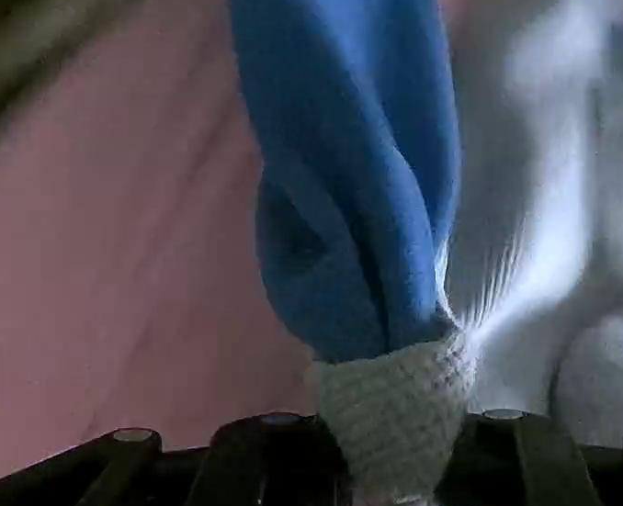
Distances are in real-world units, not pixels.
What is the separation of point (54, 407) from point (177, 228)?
0.080 metres

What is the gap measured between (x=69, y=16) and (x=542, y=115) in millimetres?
221

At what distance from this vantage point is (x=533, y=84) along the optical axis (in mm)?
320

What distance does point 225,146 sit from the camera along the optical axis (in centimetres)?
26.9

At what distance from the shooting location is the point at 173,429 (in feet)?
0.736

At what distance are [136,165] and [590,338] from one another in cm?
21.1

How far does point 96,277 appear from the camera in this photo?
0.762 feet

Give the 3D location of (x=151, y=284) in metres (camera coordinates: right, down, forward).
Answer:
(-0.057, 0.011, 0.239)

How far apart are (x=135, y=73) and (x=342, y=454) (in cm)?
20.5

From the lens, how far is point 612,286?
0.307 meters

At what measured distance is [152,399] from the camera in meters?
0.226

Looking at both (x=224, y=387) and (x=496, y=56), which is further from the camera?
(x=496, y=56)

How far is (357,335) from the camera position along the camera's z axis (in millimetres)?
111

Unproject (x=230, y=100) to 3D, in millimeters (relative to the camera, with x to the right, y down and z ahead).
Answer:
(-34, -63, 278)

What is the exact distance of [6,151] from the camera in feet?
0.768

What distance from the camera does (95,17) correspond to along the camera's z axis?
26.8 centimetres

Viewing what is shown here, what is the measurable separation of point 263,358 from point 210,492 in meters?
0.165

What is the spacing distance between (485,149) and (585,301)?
8.5cm

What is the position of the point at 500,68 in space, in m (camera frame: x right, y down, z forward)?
(0.092, -0.091, 0.320)
